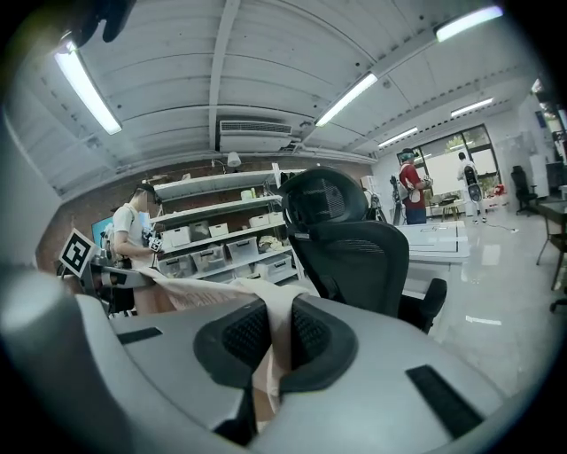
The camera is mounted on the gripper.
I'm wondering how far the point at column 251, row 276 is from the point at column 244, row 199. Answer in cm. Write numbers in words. One hundred nineteen centimetres
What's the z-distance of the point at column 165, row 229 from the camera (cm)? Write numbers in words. One hundred eighty centimetres
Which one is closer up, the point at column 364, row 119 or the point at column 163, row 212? The point at column 163, row 212
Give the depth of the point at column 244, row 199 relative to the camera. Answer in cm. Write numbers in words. Two hundred nine centimetres
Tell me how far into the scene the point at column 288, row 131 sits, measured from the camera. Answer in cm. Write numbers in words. Two hundred twenty centimetres
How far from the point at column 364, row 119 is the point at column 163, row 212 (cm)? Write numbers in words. Four hundred sixty-one centimetres
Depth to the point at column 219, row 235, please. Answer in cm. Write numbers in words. One hundred sixty-seven centimetres
